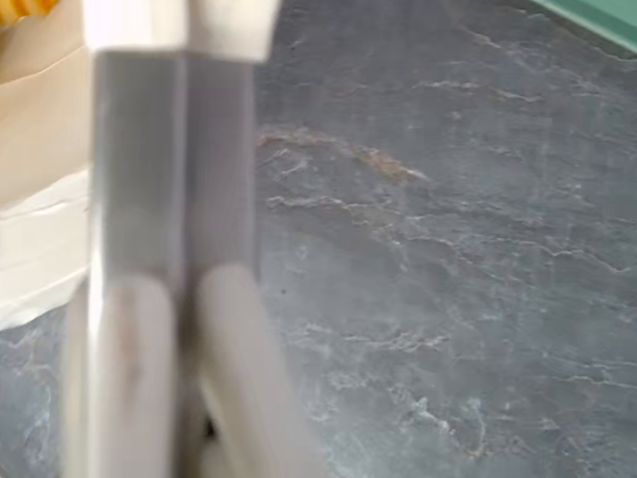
**Question:** How far is the surface at (573, 10) from me, looking through this camera? Tell me briefly.
**Answer:** 13.8 in from the camera.

**Question:** Using depth, how far is the surface at (403, 398) from the surface at (513, 238)? Tell me briefly.
**Answer:** Somewhere around 3.9 in.

**Question:** Is the separation between the surface at (557, 195) and the camera under 30 in? (Y/N)
**Answer:** Y.

**Question:** Is distance camera to the surface at (513, 238) smaller than 8 in? (Y/N)
**Answer:** N.

**Question:** Estimate the distance from the camera to the surface at (425, 458). Tell me briefly.
**Answer:** 14.7 in, roughly.

